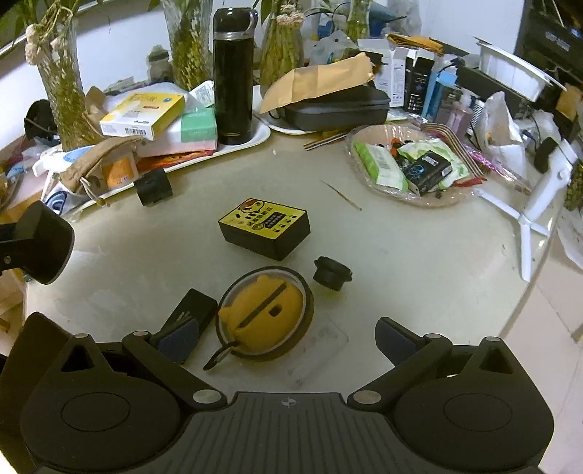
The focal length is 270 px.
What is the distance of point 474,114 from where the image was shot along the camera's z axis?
47.1 centimetres

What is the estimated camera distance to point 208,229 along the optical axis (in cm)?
32.3

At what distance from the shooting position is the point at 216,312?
9.65 inches

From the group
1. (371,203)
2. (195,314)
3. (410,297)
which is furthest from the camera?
(371,203)

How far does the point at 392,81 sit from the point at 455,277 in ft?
1.67

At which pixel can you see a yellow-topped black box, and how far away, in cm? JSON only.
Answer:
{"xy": [265, 228], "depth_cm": 26.4}

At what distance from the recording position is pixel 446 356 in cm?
7.2

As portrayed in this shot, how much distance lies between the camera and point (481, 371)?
0.06m

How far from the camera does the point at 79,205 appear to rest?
308mm

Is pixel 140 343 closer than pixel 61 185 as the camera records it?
Yes

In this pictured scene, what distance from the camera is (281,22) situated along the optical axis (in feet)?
1.14

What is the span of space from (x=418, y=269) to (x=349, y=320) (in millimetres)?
114

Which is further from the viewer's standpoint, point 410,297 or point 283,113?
point 283,113

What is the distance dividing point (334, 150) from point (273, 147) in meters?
0.11

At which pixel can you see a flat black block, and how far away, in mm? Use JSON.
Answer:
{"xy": [198, 302], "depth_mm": 242}

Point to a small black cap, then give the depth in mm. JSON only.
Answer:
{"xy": [332, 272], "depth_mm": 253}

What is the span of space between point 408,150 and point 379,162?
105 millimetres

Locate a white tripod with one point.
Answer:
[525, 222]

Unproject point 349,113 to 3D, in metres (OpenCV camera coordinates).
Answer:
(0.109, -0.247, 0.430)

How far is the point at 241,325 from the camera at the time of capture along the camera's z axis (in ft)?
0.68

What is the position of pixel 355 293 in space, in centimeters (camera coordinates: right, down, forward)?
(7.0, 4.1, 27.7)
